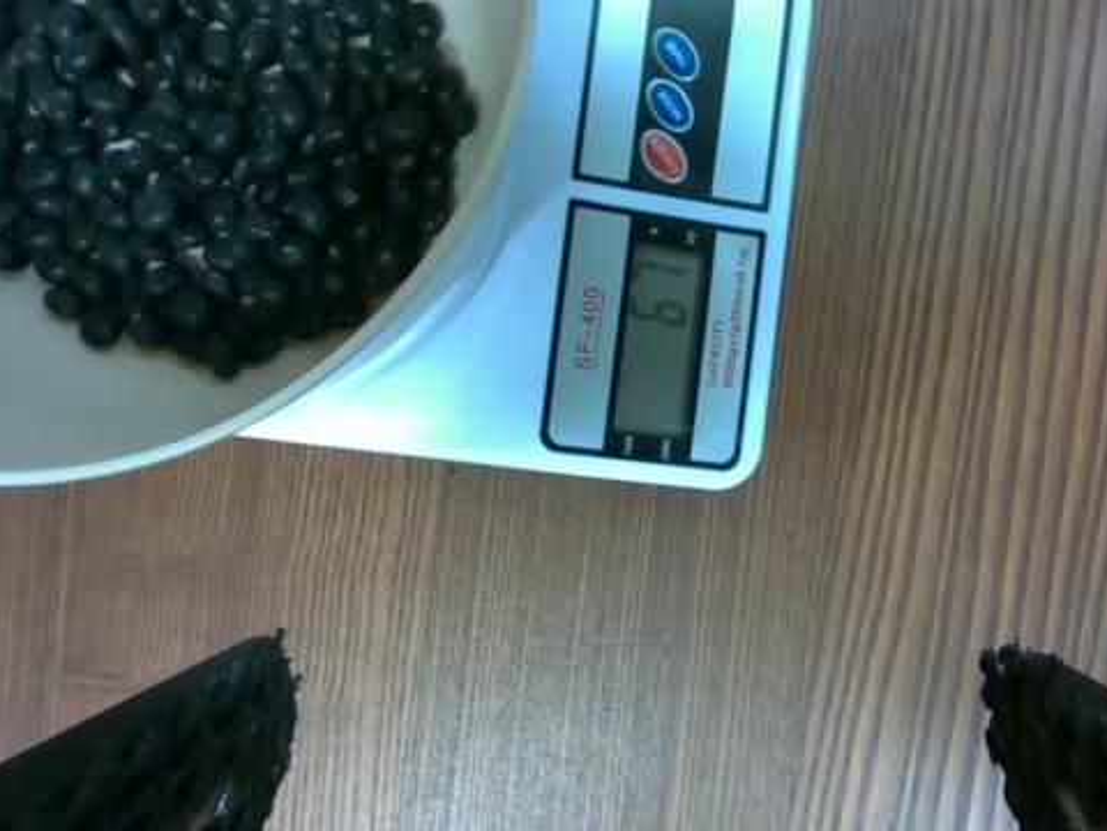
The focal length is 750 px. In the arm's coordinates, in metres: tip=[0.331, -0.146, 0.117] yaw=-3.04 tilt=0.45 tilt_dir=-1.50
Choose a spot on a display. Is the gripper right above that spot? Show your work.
Display: at (663, 324)
Spot straight below the gripper: (650, 530)
Gap right in the picture ~ 0.003 m
Gap up in the picture ~ 0.059 m
Picture right, in the arm's axes = (cos(yaw), sin(yaw)) = (cos(-3.04), sin(-3.04)) = (-0.995, -0.101)
Picture up, in the arm's axes = (-sin(yaw), cos(yaw)) = (0.101, -0.995)
Move = gap right * picture right + gap up * picture up = 0.003 * (-0.995, -0.101) + 0.059 * (0.101, -0.995) = (0.003, -0.059) m
New position = tip + move = (0.331, -0.146) + (0.003, -0.059) = (0.334, -0.205) m
Length of the move = sqrt(0.003**2 + (-0.059)**2) = 0.059 m
Lined up (within 0.02 m)? 0.059 >= 0.02, so no
